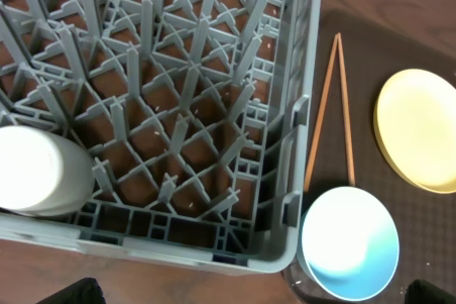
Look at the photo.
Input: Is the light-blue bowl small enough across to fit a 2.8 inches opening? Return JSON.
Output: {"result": false}
